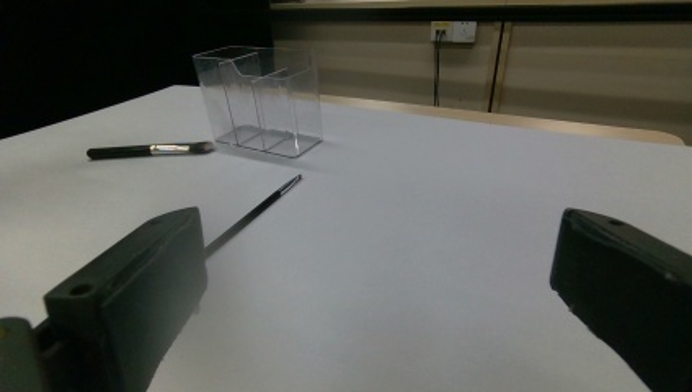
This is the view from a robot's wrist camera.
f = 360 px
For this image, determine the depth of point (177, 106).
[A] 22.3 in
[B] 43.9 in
A
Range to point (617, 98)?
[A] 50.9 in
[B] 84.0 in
A
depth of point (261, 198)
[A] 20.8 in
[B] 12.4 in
B
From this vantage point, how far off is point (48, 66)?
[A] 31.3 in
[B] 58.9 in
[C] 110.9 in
A
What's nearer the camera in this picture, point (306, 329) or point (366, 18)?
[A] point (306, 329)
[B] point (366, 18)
A
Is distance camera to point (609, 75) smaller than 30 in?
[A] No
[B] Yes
A
